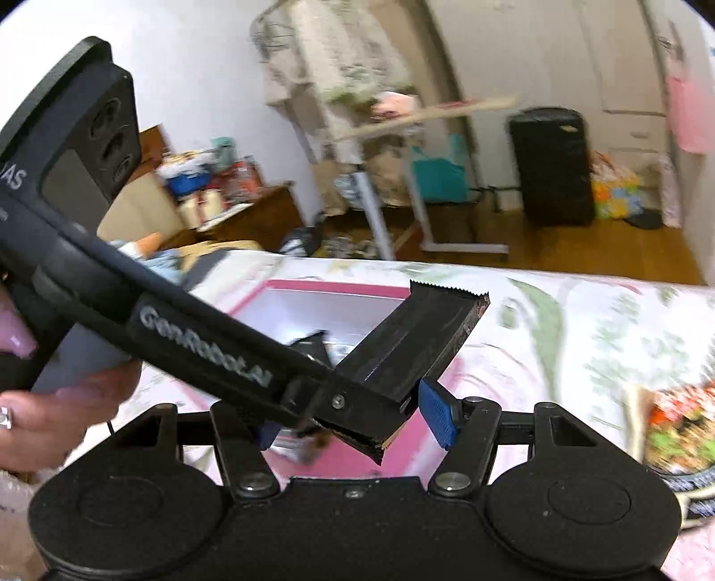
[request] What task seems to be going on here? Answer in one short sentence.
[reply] A hand-held gripper is moving a black packet over an open box.
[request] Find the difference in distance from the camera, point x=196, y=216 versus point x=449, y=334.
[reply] 3.6 feet.
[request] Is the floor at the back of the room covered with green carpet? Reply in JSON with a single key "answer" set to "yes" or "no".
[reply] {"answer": "no"}
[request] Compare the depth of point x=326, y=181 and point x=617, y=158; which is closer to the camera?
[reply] Point x=617, y=158.
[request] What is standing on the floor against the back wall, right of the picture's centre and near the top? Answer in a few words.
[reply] A black suitcase
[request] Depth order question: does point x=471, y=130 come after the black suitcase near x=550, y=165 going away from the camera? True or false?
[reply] True.
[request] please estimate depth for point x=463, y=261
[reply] 4.4 feet.
